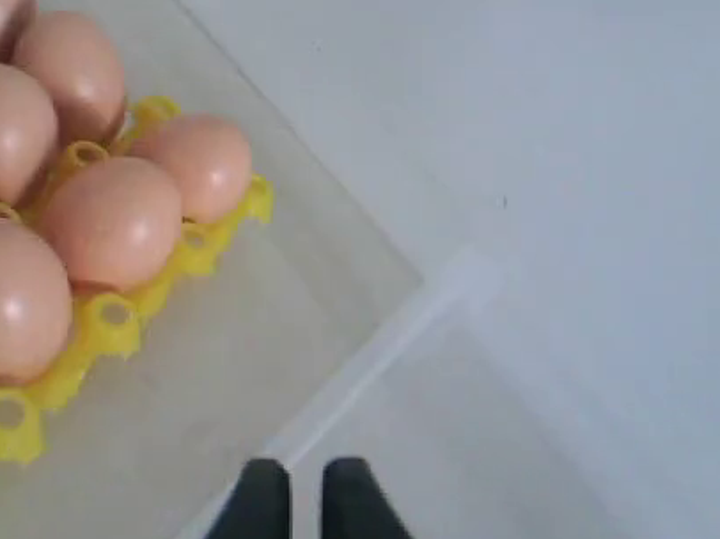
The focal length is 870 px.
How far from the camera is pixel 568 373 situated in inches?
15.97

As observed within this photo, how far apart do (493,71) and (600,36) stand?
0.163 ft

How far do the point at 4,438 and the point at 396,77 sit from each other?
0.817ft

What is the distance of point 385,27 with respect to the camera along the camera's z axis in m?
0.400

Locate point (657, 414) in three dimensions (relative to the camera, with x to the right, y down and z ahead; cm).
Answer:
(12.7, 6.2, 38.3)

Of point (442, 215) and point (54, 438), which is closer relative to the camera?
point (54, 438)

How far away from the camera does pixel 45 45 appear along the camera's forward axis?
0.304 meters

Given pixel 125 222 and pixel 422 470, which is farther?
pixel 422 470

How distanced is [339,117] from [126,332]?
210mm

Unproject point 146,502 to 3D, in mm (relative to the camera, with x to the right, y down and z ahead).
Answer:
(-76, 82, 305)

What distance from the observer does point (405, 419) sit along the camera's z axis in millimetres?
388

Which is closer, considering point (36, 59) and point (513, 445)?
point (36, 59)

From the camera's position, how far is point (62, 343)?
24.4cm

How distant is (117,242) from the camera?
10.50 inches

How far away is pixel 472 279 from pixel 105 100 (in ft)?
0.633

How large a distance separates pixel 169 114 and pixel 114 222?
83 millimetres

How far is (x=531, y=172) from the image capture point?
37.9 cm

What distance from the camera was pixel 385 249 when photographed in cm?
44.9

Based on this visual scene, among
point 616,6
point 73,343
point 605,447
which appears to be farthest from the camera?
point 605,447

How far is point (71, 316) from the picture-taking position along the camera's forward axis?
0.248 meters

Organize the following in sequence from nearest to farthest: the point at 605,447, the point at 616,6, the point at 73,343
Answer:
the point at 73,343, the point at 616,6, the point at 605,447

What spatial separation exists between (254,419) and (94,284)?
104 millimetres

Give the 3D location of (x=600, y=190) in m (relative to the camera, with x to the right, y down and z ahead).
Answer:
(0.097, -0.032, 0.361)
